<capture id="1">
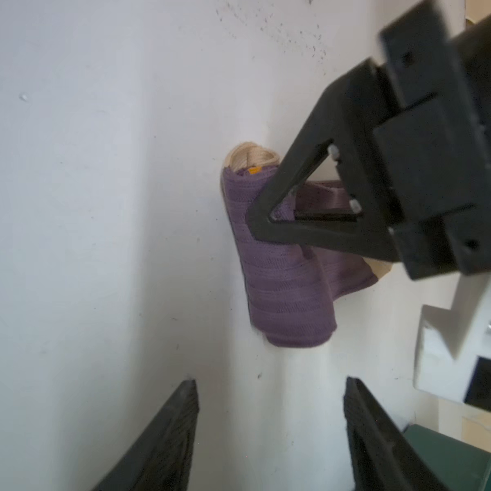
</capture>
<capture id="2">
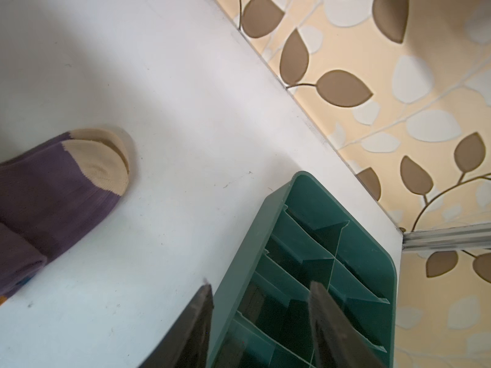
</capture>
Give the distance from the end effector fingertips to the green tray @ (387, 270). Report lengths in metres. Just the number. 0.325
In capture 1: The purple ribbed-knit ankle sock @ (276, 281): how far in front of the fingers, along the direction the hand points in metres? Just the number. 0.065
